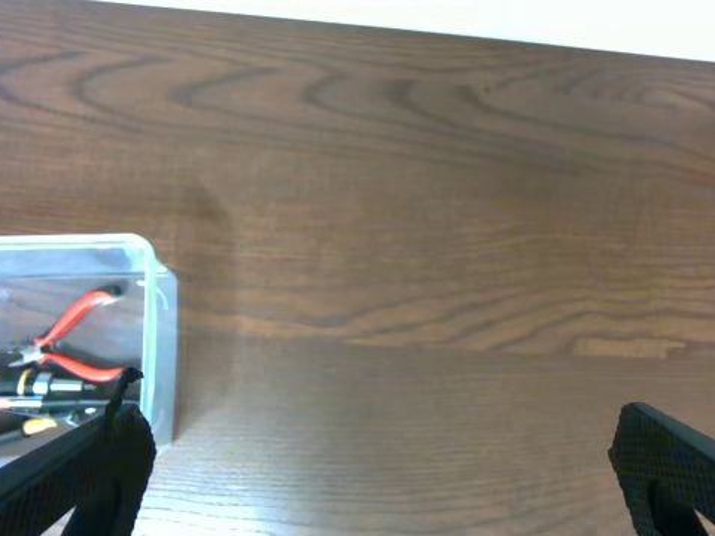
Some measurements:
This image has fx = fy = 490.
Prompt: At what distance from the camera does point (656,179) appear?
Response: 51.4 cm

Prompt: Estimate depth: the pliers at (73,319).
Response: 44.4 cm

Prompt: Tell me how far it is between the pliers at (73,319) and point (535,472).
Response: 44.6 cm

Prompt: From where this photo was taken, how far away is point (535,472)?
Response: 44.4 cm

